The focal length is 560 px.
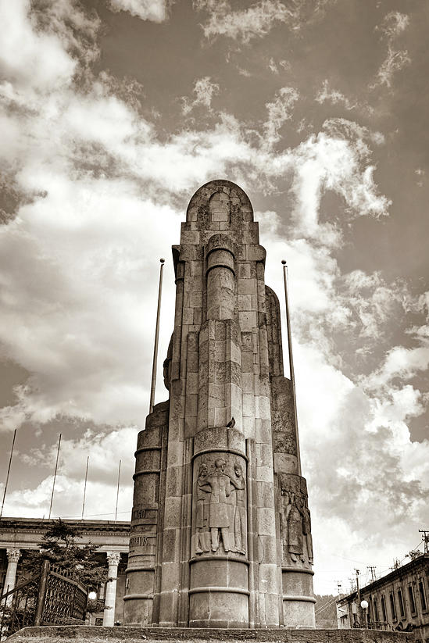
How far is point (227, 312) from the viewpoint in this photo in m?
16.2

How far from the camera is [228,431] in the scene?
45.1ft

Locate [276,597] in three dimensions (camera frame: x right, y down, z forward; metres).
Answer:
(1.46, 6.52, 13.17)

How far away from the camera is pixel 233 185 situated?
19.3 metres

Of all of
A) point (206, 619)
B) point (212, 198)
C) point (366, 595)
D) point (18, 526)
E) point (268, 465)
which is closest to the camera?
point (206, 619)

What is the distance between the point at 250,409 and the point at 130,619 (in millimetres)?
5929

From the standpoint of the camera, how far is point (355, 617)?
68.8 meters

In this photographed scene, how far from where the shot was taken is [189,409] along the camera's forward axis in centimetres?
1525

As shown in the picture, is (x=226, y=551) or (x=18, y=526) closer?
(x=226, y=551)

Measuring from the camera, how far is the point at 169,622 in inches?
500

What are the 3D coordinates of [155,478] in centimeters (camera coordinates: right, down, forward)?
(-157, 415, 1475)

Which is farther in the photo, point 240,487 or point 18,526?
point 18,526

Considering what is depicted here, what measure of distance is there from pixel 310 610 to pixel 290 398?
5.65m

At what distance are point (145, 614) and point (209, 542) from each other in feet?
8.37

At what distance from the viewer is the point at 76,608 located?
13.5 m

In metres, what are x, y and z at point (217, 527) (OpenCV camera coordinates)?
(0.07, 4.66, 12.61)

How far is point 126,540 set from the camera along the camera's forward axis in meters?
52.4

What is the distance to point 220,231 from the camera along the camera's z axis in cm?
1833

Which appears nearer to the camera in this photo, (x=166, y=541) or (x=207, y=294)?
(x=166, y=541)

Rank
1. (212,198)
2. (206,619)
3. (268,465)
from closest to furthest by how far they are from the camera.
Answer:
(206,619) < (268,465) < (212,198)

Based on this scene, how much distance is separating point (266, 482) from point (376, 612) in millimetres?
65765

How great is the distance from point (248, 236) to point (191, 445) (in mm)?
7355

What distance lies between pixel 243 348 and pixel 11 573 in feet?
147
